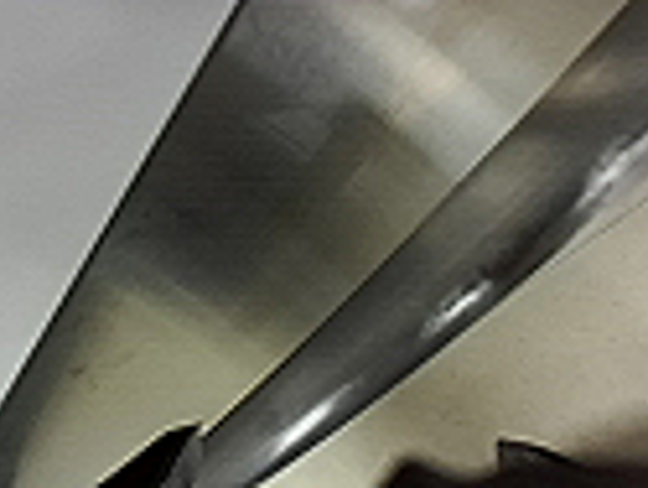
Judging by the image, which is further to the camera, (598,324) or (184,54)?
(598,324)

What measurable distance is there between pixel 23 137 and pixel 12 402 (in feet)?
0.435

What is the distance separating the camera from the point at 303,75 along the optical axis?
0.378 ft

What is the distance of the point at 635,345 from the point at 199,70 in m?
0.839

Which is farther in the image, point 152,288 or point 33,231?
point 152,288

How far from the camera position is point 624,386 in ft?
2.497

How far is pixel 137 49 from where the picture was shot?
3.57 inches

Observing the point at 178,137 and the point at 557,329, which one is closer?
the point at 178,137

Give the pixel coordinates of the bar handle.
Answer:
(469,262)

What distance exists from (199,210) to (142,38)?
0.056m

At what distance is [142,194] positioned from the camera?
12.3cm

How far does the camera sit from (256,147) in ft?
0.414

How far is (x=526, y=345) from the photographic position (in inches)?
33.35

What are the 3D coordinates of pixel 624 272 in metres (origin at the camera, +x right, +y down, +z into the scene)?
(0.460, 0.044, 0.768)

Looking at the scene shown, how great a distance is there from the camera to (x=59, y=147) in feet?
0.328

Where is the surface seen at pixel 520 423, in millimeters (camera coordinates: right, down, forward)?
(351, 322, 878)

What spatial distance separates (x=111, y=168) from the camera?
0.110 m

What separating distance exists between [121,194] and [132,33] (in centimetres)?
4.4
